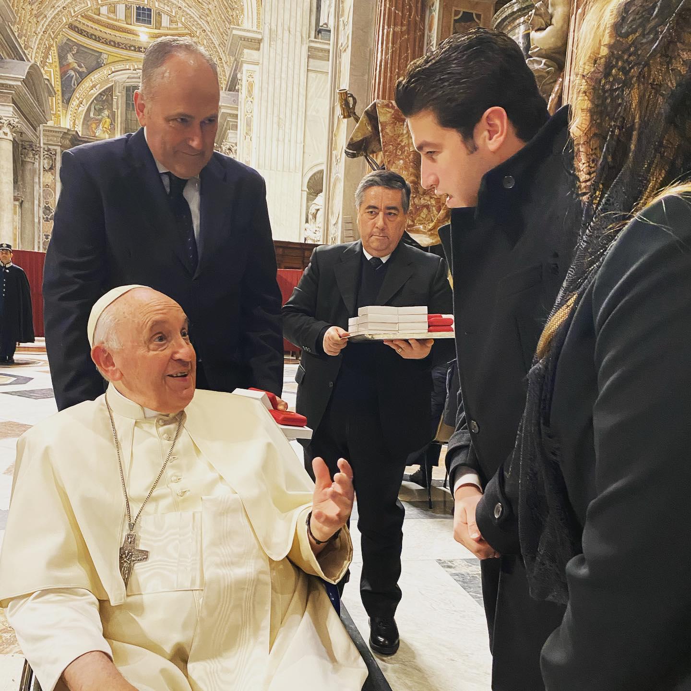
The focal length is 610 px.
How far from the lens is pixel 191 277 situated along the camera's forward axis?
2059mm

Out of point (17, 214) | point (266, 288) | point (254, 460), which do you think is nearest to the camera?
point (254, 460)

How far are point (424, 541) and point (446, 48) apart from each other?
3029 mm

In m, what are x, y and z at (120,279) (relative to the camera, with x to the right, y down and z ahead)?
(-0.76, -0.22, 2.04)

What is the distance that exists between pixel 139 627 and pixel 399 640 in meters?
1.47

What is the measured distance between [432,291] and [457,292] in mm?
1399

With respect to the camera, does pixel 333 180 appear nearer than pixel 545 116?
No

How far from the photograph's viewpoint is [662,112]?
74cm

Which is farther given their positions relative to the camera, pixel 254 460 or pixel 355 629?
pixel 355 629

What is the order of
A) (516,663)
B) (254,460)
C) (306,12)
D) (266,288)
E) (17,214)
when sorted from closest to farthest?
(516,663), (254,460), (266,288), (306,12), (17,214)

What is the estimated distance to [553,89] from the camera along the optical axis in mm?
3887

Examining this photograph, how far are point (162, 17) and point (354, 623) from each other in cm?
3872

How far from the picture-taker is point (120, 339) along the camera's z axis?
1.71 m

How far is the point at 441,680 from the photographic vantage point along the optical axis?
236 centimetres

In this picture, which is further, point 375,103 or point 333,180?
point 333,180

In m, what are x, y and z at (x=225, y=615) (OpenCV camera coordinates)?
(-0.30, 0.68, 1.53)

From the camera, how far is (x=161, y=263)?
2.02 m

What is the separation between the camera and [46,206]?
87.5 ft

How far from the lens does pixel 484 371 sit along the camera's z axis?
4.16 feet

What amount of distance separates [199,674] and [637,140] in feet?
4.78

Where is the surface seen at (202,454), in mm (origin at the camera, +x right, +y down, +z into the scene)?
(-420, 321, 1782)

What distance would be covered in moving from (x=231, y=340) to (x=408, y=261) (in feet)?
3.18

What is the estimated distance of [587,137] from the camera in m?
0.85
